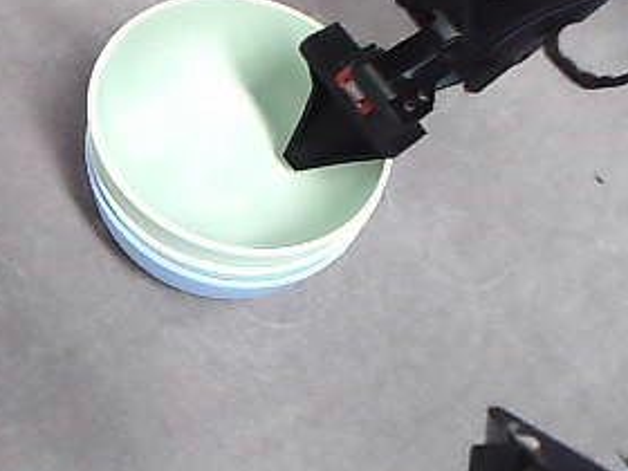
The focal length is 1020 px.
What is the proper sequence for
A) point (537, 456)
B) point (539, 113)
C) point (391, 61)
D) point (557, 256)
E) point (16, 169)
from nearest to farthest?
point (537, 456), point (391, 61), point (16, 169), point (557, 256), point (539, 113)

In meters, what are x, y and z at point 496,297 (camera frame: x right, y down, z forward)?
(0.095, 0.032, 0.545)

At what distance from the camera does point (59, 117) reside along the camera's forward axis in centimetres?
52.4

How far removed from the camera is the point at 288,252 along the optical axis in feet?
1.438

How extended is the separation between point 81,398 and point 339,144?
167mm

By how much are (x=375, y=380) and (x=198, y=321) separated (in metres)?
0.091

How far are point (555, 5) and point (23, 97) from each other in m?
0.276

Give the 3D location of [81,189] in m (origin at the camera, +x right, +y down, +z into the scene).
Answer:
(-0.117, -0.023, 0.507)

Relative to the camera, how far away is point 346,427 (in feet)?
1.596

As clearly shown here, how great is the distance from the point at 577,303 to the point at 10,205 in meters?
0.301

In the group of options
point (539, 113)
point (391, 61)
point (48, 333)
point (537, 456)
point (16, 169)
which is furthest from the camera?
point (539, 113)

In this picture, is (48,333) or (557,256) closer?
(48,333)

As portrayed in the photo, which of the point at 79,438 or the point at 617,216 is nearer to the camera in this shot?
the point at 79,438

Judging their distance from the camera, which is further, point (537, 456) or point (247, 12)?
point (247, 12)

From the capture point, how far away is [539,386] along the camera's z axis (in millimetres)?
527

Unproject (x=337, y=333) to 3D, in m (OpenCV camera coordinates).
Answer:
(0.012, 0.049, 0.508)

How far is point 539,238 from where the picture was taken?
57.2 centimetres

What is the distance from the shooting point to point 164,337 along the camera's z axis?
0.482 m

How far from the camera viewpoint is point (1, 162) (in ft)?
1.647

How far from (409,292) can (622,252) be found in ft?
0.433

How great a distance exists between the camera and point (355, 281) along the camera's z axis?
525 millimetres

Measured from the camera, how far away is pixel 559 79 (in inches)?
24.93

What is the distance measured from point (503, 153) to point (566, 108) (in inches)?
2.29
